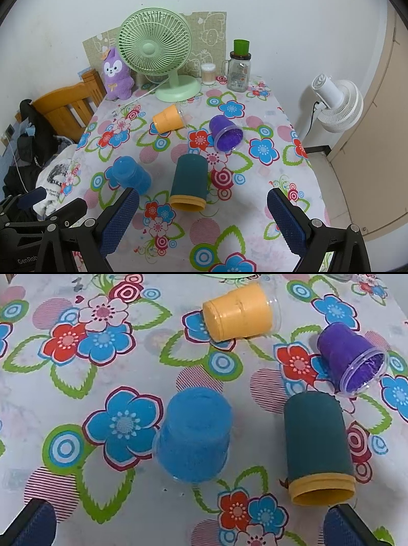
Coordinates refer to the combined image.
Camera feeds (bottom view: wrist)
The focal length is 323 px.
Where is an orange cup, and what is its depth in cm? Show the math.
Location: (240, 311)
Edge pixels: (228, 291), (247, 338)
Size in pixels = sqrt((247 - 228)^2 + (338 - 291)^2) = 51 px
True size: about 6.2 cm
Distance = focal length * true size / size in pixels = 323 * 6.2 / 51 = 39.3 cm
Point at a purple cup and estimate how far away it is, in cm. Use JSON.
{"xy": [350, 356], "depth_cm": 34.1}
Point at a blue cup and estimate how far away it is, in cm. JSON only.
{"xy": [194, 435], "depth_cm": 24.7}
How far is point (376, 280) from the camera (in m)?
0.557
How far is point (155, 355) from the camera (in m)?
0.389
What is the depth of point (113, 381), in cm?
36.4
